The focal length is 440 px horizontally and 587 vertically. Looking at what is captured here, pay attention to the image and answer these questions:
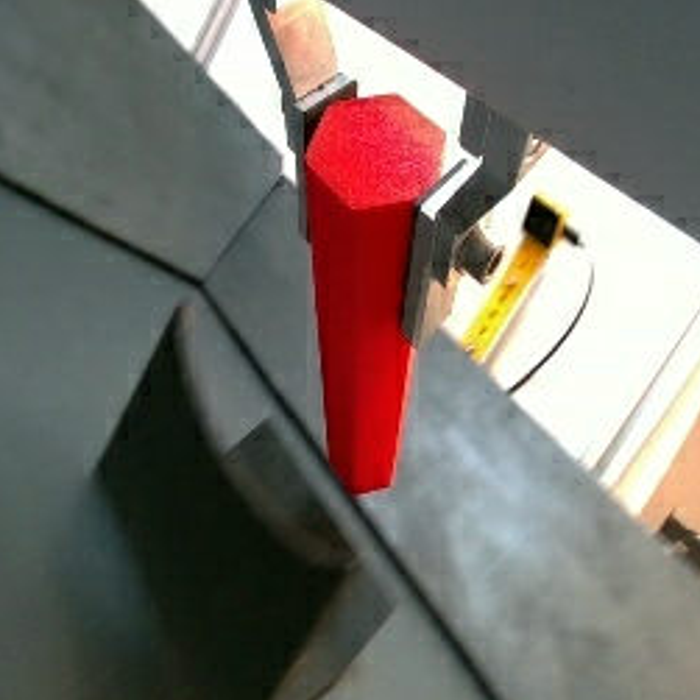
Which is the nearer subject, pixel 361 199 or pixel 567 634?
pixel 361 199

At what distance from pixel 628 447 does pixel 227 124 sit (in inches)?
21.85

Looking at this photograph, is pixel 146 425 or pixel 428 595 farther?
pixel 428 595

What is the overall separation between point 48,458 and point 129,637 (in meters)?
0.074

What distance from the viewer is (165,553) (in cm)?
17.9

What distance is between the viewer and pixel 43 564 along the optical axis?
0.508 ft

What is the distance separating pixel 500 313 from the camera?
54.7 centimetres

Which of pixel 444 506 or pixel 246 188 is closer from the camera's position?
pixel 444 506

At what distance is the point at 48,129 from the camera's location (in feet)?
1.214

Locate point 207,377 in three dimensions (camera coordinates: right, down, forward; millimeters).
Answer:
(-120, 18, 366)

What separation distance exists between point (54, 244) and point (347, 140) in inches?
12.49

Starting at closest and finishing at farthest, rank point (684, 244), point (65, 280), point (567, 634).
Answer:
point (65, 280) < point (567, 634) < point (684, 244)

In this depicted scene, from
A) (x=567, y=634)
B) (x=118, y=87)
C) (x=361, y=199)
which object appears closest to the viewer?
(x=361, y=199)

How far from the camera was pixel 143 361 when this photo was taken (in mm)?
310

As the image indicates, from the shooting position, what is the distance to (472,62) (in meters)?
0.079

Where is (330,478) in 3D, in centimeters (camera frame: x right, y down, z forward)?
(-1.8, 8.9, 40.1)

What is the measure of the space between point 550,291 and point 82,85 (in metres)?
0.550

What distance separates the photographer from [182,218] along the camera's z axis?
1.629 feet

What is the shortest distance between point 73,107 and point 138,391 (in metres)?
0.302

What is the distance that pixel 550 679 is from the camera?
1.055ft

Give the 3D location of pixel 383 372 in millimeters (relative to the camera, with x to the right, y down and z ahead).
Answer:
(12, 6, 158)

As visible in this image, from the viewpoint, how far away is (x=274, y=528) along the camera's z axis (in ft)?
0.511

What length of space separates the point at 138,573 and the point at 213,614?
0.137ft
